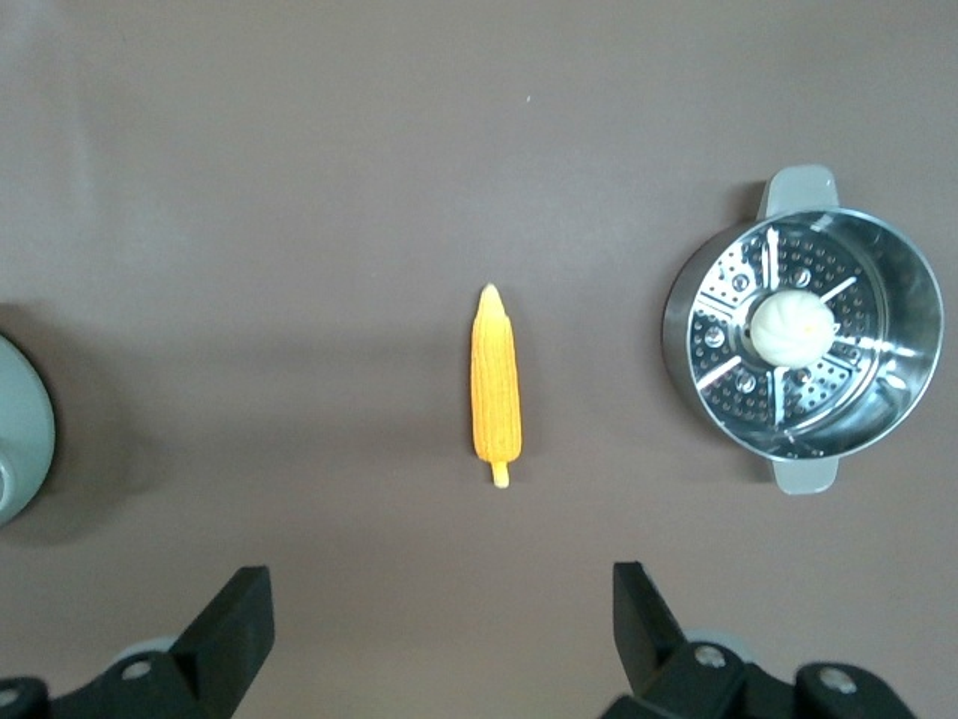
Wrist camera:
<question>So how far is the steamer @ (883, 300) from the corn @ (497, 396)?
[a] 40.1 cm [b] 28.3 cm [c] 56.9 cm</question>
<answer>[a]</answer>
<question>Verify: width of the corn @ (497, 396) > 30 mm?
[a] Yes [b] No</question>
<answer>[a]</answer>
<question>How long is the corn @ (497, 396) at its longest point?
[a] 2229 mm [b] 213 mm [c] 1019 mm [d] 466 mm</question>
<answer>[b]</answer>
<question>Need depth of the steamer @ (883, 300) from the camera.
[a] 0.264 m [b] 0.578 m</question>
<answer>[b]</answer>
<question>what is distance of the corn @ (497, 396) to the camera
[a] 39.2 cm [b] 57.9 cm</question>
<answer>[b]</answer>
